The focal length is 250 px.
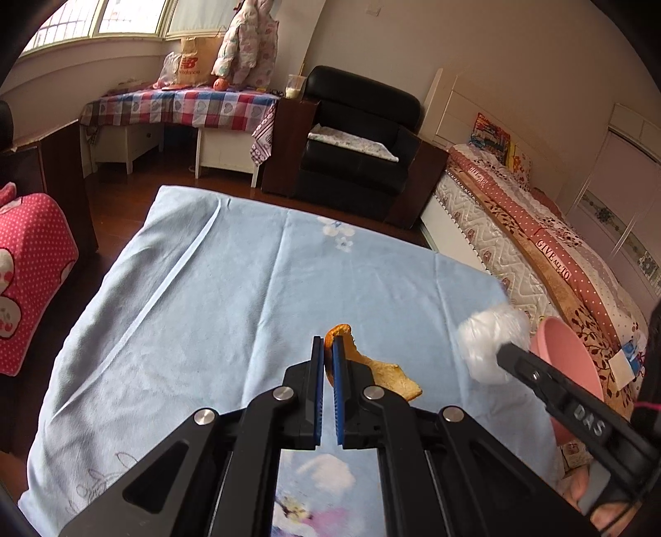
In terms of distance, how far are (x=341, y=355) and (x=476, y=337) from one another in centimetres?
11.6

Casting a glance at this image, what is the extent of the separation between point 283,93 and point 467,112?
1.346 meters

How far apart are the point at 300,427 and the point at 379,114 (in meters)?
1.821

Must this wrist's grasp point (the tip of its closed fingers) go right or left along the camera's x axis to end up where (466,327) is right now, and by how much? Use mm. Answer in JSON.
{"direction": "right", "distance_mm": 103}

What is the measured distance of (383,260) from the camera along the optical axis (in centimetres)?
31.8

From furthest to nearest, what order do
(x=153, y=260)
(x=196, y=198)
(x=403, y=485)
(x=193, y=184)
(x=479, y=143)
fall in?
(x=479, y=143)
(x=193, y=184)
(x=196, y=198)
(x=153, y=260)
(x=403, y=485)

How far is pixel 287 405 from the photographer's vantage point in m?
0.072

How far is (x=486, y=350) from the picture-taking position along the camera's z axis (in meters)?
0.153

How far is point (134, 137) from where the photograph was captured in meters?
1.045

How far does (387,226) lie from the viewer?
144.3 centimetres

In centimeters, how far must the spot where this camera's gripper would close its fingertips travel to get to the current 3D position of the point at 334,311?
11.4

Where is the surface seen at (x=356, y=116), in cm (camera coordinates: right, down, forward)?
(17.6, -106.5, 140.2)

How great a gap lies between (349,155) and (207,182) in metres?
0.814

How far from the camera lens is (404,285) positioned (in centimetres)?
30.0

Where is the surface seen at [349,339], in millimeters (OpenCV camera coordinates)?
(10, 30, 127)

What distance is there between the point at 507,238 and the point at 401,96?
1.299m

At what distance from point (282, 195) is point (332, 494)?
1374 mm

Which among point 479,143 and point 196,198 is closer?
point 196,198

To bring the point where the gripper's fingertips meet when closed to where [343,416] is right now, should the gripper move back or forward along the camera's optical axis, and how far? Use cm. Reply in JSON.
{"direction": "back", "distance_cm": 6.0}

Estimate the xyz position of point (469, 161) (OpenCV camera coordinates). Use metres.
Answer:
(0.774, -0.660, 1.140)

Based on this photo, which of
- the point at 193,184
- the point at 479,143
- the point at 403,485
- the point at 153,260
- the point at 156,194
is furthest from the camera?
the point at 479,143

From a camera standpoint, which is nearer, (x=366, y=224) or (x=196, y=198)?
(x=196, y=198)

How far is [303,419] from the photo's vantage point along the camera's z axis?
69 mm

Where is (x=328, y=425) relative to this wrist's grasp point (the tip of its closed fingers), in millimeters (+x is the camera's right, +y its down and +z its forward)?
(0, 71, 35)

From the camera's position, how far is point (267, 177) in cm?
126.2

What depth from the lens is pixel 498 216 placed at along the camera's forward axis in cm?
82.8

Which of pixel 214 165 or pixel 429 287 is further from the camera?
pixel 214 165
